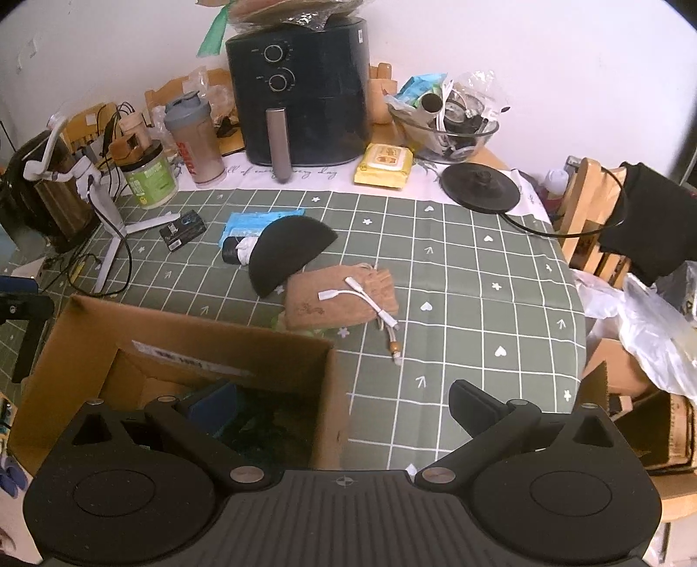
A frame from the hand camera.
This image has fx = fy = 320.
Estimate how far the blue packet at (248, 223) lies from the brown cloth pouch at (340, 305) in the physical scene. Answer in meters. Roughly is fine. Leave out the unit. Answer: 0.23
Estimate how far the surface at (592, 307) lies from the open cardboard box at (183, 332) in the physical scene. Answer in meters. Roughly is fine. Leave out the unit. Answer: 0.56
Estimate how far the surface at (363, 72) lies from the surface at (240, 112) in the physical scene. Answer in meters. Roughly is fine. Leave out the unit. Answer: 0.24
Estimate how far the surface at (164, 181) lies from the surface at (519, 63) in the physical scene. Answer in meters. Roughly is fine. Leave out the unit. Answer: 0.87
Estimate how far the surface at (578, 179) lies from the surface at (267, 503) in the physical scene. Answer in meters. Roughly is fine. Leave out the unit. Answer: 0.59
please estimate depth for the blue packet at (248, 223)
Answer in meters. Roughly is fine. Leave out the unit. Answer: 0.49
